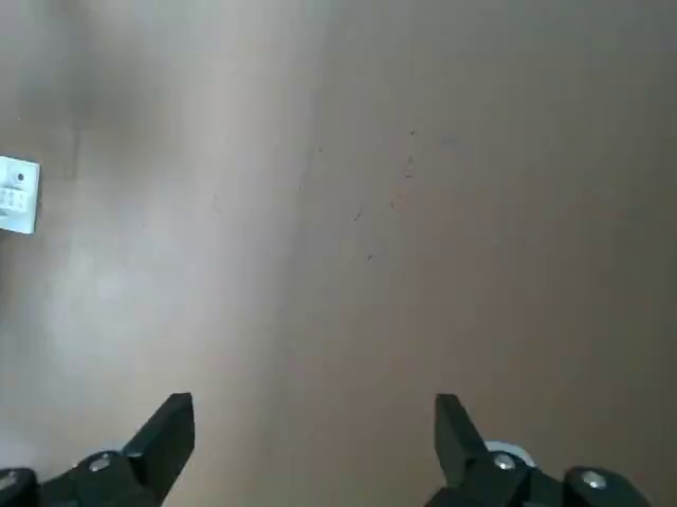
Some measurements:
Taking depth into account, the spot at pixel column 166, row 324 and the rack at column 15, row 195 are 273 millimetres apart.
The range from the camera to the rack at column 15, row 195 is 563 millimetres.
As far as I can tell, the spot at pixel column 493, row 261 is 548 millimetres from the camera.
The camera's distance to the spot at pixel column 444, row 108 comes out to 526 millimetres.
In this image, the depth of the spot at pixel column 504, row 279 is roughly 550 millimetres.
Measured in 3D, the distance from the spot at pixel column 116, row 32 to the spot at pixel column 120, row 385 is 490 millimetres.
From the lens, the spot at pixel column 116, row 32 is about 534 millimetres away.
